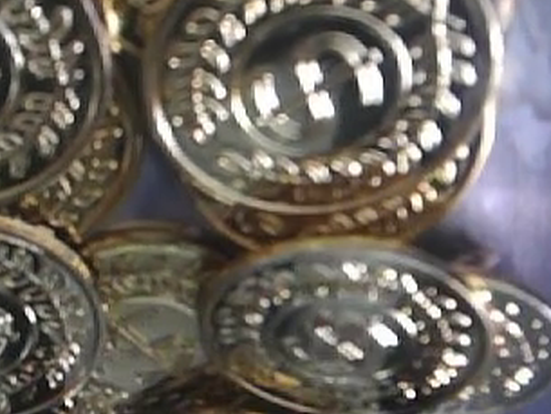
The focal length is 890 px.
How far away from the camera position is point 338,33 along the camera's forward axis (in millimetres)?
87

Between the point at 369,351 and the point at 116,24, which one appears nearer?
the point at 116,24

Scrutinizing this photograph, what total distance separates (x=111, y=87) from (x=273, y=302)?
1.28 inches

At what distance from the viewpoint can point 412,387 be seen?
0.116 metres

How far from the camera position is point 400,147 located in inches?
3.76

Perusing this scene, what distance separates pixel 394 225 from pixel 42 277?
42mm

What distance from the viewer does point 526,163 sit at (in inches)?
4.16

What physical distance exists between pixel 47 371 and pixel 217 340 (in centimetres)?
2.3

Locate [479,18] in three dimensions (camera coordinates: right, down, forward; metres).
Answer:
(0.020, -0.018, 0.088)

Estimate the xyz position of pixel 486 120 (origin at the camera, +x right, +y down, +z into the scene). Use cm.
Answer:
(2.2, -0.9, 9.7)

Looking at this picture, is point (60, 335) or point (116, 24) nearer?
point (116, 24)

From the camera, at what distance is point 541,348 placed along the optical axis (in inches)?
4.52

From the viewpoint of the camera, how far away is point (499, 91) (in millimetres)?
100

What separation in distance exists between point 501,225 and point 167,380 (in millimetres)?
47

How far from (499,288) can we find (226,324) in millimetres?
33

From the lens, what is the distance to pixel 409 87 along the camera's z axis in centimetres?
9.1

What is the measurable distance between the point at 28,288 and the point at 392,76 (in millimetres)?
50

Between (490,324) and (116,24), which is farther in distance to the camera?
(490,324)

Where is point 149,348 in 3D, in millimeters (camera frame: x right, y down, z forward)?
(-16, 18, 114)

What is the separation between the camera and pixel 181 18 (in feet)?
0.285

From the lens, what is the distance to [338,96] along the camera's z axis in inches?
3.58
